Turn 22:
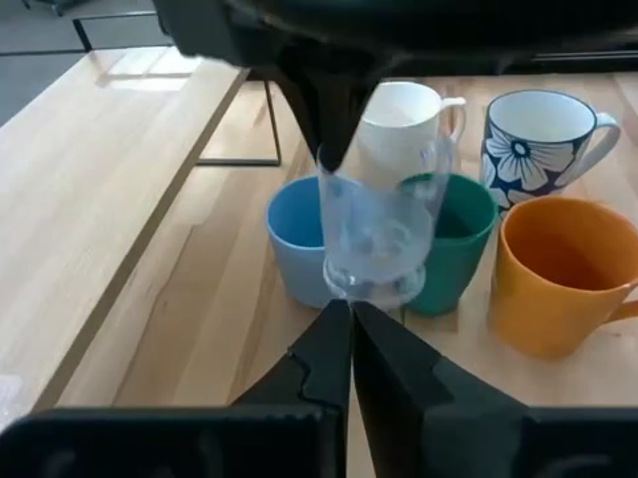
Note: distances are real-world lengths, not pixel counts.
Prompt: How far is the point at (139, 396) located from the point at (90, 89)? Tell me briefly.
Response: Best guess: 302 millimeters.

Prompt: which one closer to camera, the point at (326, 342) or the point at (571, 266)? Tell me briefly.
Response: The point at (326, 342), I think.

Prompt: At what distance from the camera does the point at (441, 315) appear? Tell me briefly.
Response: 378 millimeters or so.

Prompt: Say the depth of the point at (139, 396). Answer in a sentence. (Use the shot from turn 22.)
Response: That's 357 millimeters.

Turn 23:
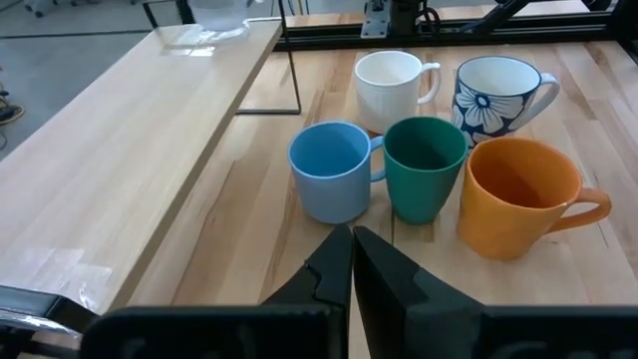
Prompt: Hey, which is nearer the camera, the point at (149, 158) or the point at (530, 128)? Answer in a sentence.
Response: Pretty sure it's the point at (149, 158).

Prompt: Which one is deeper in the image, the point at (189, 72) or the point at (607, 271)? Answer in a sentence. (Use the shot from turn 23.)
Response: The point at (189, 72) is further away.

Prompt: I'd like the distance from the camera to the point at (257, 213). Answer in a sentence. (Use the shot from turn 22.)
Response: The point at (257, 213) sits about 504 millimeters away.

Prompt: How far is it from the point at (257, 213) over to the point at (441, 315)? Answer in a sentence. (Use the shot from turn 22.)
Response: I get 241 millimeters.

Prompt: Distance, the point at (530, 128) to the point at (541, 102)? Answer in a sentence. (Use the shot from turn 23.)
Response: They're about 97 millimeters apart.

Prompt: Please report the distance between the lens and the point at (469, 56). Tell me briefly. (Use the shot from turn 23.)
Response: Roughly 624 millimeters from the viewpoint.

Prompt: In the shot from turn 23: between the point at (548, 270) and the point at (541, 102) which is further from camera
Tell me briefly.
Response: Probably the point at (541, 102).

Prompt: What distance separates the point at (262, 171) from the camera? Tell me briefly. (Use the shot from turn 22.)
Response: Close to 561 millimeters.

